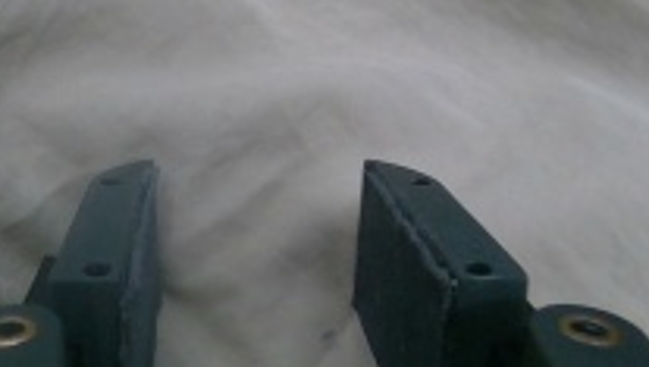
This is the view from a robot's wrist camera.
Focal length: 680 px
* **the surface at (x=302, y=180)/the surface at (x=126, y=268) closer to camera:** The surface at (x=126, y=268).
* **depth of the surface at (x=302, y=152):** 4.6 inches.
* **further back: the surface at (x=641, y=305) or the surface at (x=17, y=155):** The surface at (x=641, y=305).
* **camera range to the surface at (x=440, y=101):** 5.8 inches.
* **estimated depth of the surface at (x=189, y=312):** 3.7 inches.
* **spatial distance the surface at (x=17, y=155) to the surface at (x=189, y=312):** 1.3 inches.
